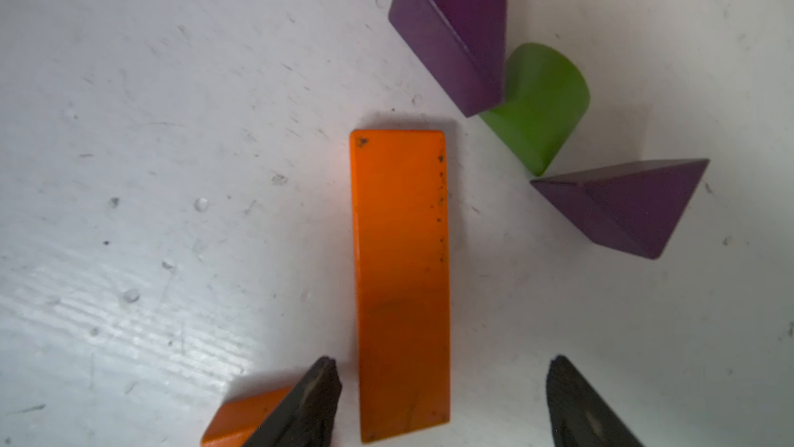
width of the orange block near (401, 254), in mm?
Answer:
~29 millimeters
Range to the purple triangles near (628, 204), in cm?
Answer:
~10.6 centimeters
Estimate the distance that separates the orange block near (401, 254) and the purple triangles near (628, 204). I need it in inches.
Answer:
~3.0 inches
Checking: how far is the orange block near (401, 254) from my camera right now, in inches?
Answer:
~3.9 inches
